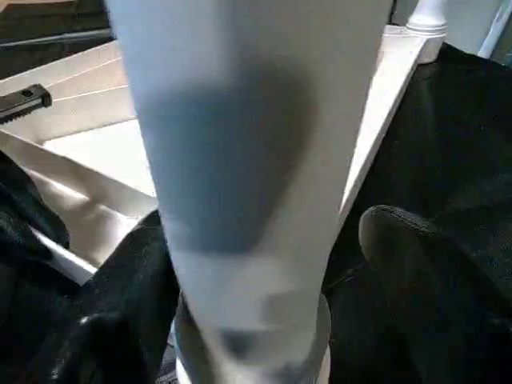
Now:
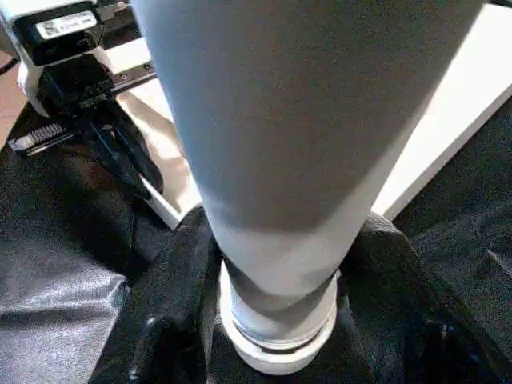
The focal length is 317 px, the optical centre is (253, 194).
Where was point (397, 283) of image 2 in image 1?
on the gripper
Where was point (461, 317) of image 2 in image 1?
on the gripper
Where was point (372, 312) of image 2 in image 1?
on the gripper
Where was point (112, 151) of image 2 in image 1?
out of view
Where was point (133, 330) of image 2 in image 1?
on the gripper
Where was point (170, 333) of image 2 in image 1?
on the gripper
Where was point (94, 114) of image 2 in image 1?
out of view
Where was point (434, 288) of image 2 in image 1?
on the gripper
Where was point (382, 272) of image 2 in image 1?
on the gripper
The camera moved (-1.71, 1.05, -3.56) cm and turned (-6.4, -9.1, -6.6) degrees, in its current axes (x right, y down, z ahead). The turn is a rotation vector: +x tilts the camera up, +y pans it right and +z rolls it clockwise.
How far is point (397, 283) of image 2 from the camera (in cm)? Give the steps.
In image 1: it moves with the camera, so can't triangulate
Depth ≈ 7.0 cm
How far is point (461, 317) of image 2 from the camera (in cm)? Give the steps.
In image 1: it moves with the camera, so can't triangulate
Depth ≈ 6.0 cm
